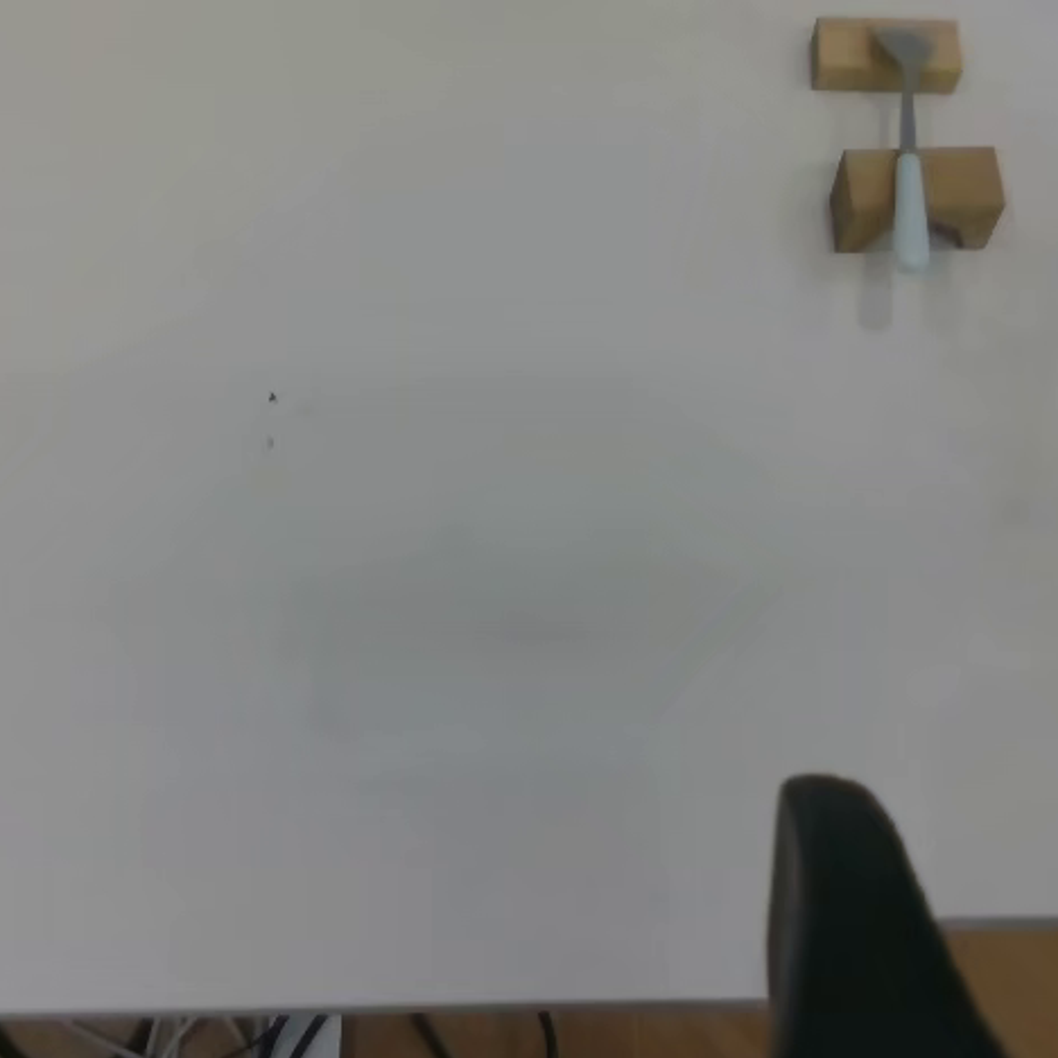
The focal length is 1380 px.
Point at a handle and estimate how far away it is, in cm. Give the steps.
Location: (907, 238)
Edges: (911, 152), (911, 272)
Span in the image = 272 - 152 = 120 px
Real span: about 5.0 cm
Depth = focal length * real span / span in the image = 1380 * 5.0 / 120 = 57.5 cm
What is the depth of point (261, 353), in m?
0.567
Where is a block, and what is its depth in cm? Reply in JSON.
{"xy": [848, 62], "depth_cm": 60.8}
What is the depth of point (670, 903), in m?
0.470
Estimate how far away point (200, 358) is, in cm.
56.7
